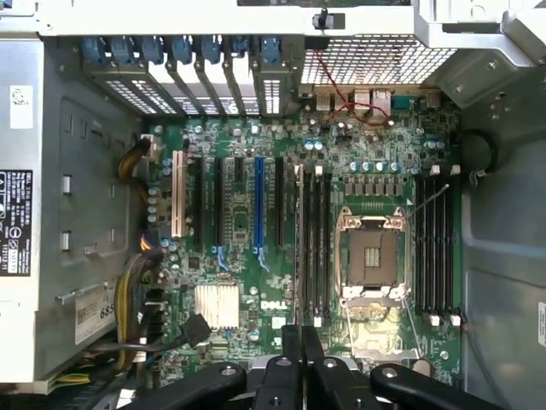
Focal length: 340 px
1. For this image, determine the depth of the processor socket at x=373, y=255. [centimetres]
34.5 cm.
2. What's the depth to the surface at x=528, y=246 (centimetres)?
25.3 cm.
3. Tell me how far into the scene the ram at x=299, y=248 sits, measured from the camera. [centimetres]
34.4 cm.
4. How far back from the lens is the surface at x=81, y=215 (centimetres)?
24.5 cm.
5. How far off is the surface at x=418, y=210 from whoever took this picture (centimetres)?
34.4 cm.
